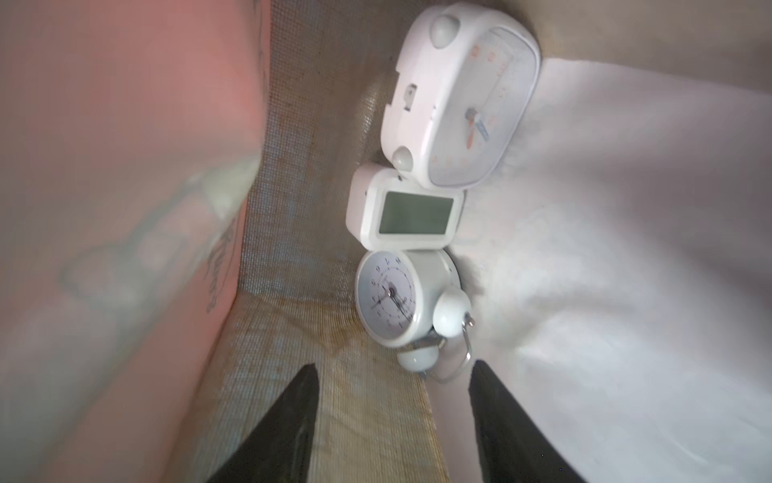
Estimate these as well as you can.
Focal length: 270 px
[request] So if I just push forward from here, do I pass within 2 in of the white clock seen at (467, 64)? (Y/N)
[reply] N
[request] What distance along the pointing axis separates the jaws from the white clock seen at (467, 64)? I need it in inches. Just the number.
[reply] 3.7
